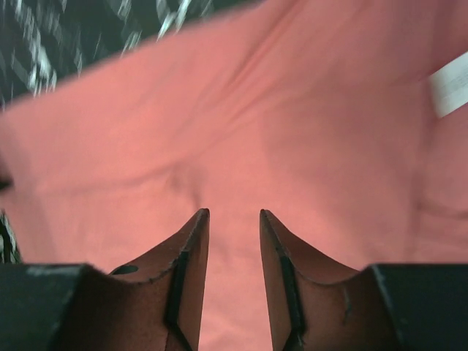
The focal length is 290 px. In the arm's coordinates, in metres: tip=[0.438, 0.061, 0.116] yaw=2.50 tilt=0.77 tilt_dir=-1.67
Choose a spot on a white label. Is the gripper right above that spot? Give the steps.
White label: at (449, 82)
Going straight down, the gripper lands at: (289, 176)
Error right in the picture ~ 0.100 m
Error up in the picture ~ 0.071 m
Picture right, in the arm's axes = (cos(yaw), sin(yaw)) = (cos(2.50), sin(2.50)) = (-0.801, 0.598)
Picture up, in the arm's axes = (-sin(yaw), cos(yaw)) = (-0.598, -0.801)
Move = error right * picture right + error up * picture up = 0.100 * (-0.801, 0.598) + 0.071 * (-0.598, -0.801) = (-0.123, 0.003) m
New position = tip + move = (0.438, 0.061) + (-0.123, 0.003) = (0.315, 0.064) m
Length of the move = sqrt((-0.123)**2 + 0.003**2) = 0.123 m
Lined up (within 0.02 m)? 0.123 >= 0.02, so no
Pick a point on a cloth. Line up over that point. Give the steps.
Cloth: at (291, 107)
Going straight down, the gripper lands at: (289, 176)
Error right in the picture ~ 0.000 m
Error up in the picture ~ 0.056 m
Picture right, in the arm's axes = (cos(yaw), sin(yaw)) = (cos(2.50), sin(2.50)) = (-0.801, 0.598)
Picture up, in the arm's axes = (-sin(yaw), cos(yaw)) = (-0.598, -0.801)
Move = error right * picture right + error up * picture up = 0.000 * (-0.801, 0.598) + 0.056 * (-0.598, -0.801) = (-0.033, -0.045) m
New position = tip + move = (0.438, 0.061) + (-0.033, -0.045) = (0.405, 0.016) m
Length of the move = sqrt((-0.033)**2 + (-0.045)**2) = 0.056 m
Lined up already (within 0.02 m)? 0.056 >= 0.02, so no
